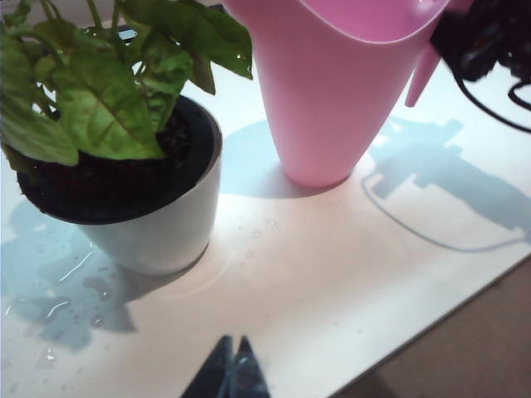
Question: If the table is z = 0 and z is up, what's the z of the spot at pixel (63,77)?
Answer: about 225 mm

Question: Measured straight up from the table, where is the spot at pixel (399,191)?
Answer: about 0 mm

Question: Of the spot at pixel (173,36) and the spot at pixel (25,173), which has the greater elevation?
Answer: the spot at pixel (173,36)

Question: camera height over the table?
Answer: about 322 mm

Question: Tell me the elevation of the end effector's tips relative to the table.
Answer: about 224 mm

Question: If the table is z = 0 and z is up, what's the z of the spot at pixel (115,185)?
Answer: about 127 mm

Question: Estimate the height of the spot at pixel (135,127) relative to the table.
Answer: about 212 mm

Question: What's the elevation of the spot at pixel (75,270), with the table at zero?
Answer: about 0 mm

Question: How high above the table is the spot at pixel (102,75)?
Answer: about 224 mm

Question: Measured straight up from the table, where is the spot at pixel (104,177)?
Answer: about 126 mm

